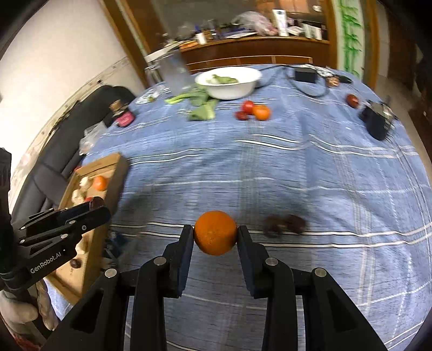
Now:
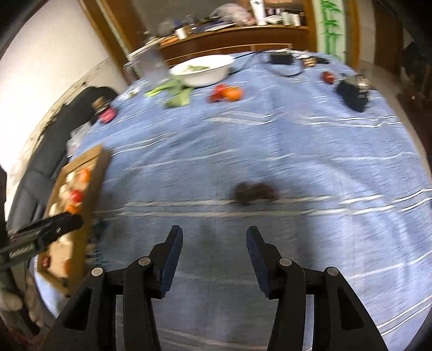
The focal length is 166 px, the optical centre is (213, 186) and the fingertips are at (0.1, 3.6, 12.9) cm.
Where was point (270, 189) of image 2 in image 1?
[298, 223]
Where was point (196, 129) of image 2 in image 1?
[224, 149]
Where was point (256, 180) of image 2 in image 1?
[286, 213]
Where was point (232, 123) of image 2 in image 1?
[262, 147]
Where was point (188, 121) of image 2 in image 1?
[215, 138]
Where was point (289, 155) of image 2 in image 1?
[317, 187]
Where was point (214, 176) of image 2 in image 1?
[243, 204]
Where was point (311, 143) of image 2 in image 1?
[338, 175]
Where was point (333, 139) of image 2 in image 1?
[357, 170]
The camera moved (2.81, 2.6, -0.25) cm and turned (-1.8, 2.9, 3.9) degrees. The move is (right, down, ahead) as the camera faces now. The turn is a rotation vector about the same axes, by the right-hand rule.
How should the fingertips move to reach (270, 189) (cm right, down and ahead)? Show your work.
In image 1: (298, 223)
Lens distortion: too large to triangulate
Depth by eye: about 18.1 cm
Right of the camera: about 6.5 cm
Down from the camera: about 0.4 cm
From the fingertips = (right, down, depth) - fingertips = (6.5, 0.4, 18.1) - (0.1, 3.6, 12.9) = (6.4, -3.2, 5.2) cm
Is that point where the fingertips would close? no
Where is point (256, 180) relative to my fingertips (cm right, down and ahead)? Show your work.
In image 1: (286, 213)
Lens distortion: too large to triangulate
Depth by eye: about 19.2 cm
Right of the camera = (x - centre x) * depth / focal length = (256 - 213) * 19.2 / 166 = 5.0 cm
Down from the camera = (y - centre y) * depth / focal length = (180 - 186) * 19.2 / 166 = -0.7 cm
From the fingertips = (right, down, depth) - fingertips = (5.0, -0.7, 19.2) - (0.1, 3.6, 12.9) = (4.9, -4.3, 6.3) cm
Is that point where the fingertips would close? no
